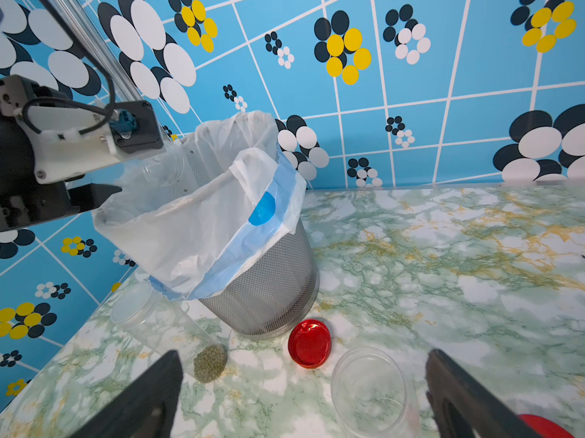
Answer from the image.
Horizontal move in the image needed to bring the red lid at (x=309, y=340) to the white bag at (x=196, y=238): left.
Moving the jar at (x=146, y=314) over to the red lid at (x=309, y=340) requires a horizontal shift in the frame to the right.
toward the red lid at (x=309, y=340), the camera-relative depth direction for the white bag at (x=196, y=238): farther
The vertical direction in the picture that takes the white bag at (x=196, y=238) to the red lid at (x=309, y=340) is down.
